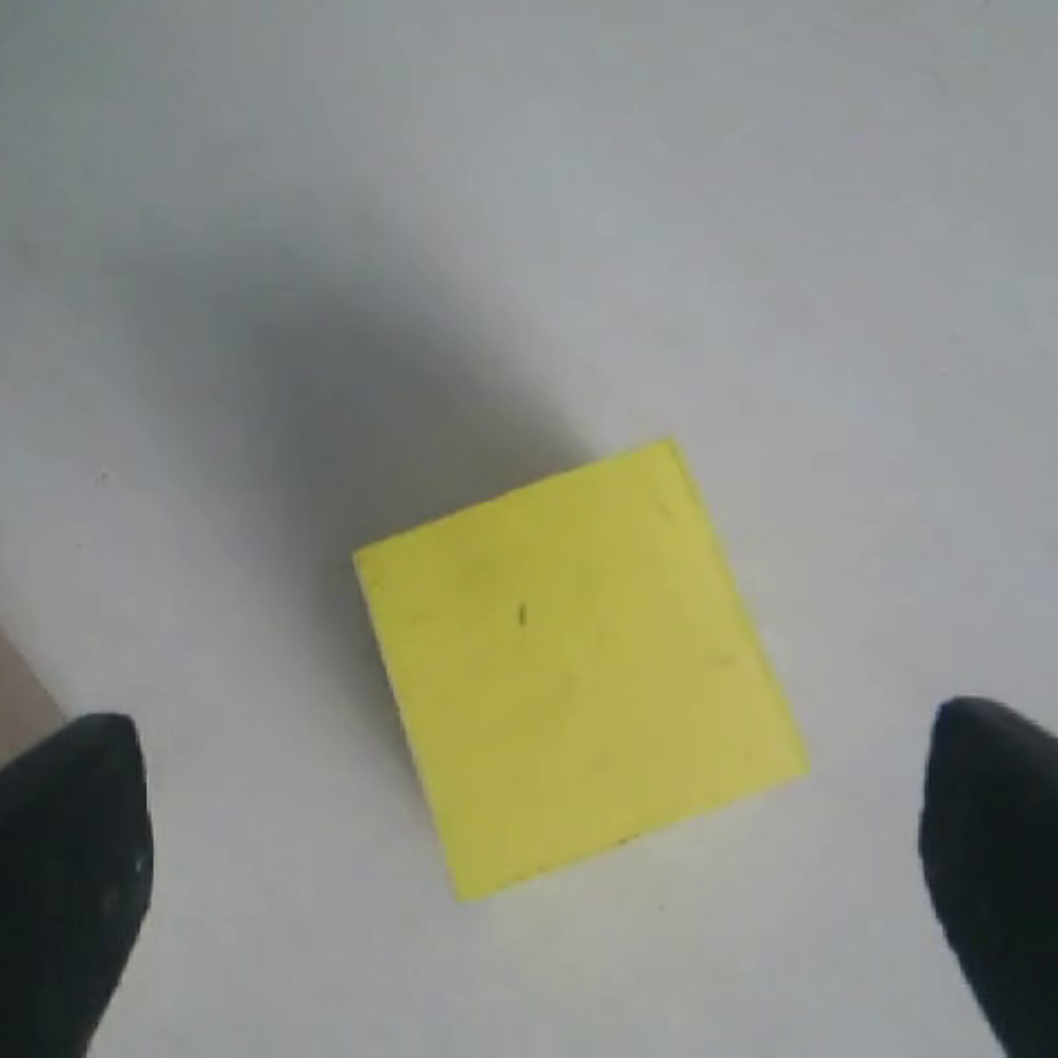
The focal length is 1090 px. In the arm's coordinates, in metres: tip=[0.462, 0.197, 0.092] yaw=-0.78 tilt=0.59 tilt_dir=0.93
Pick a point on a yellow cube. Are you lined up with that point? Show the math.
Yellow cube: at (587, 692)
Going straight down, the gripper lands at: (556, 770)
Gap right in the image ≈ 0.004 m
Gap up in the image ≈ 0.013 m
Image right, in the arm's axes = (cos(yaw), sin(yaw)) = (cos(-0.78), sin(-0.78)) = (0.711, -0.703)
Image up, in the arm's axes = (-sin(yaw), cos(yaw)) = (0.703, 0.711)
Move = gap right × image right + gap up × image up = 0.004 × (0.711, -0.703) + 0.013 × (0.703, 0.711) = (0.012, 0.006) m
Target = tip + move = (0.462, 0.197) + (0.012, 0.006) = (0.474, 0.203) m
Distance to move = √(0.012² + 0.006²) = 0.013 m
Lined up (within 0.02 m)? 0.013 < 0.02, so yes
